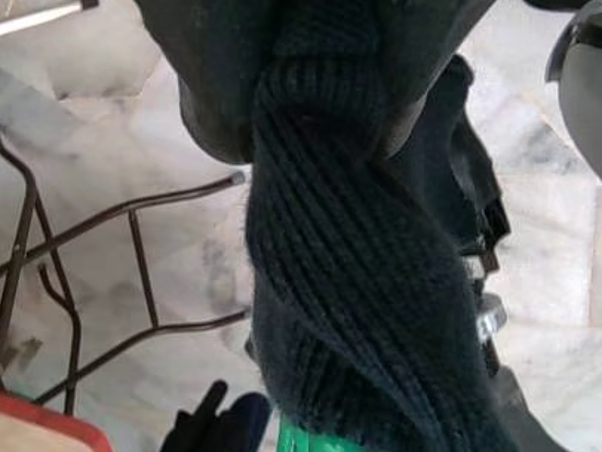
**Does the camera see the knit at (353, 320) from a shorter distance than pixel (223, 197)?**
Yes

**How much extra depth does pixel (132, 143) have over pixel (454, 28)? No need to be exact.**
44in

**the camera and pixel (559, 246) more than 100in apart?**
No

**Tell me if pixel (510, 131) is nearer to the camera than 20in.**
No

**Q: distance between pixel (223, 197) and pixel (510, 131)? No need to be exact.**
23in

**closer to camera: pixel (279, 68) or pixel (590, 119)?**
Pixel (279, 68)

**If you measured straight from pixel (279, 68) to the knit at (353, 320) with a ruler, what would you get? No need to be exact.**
1in

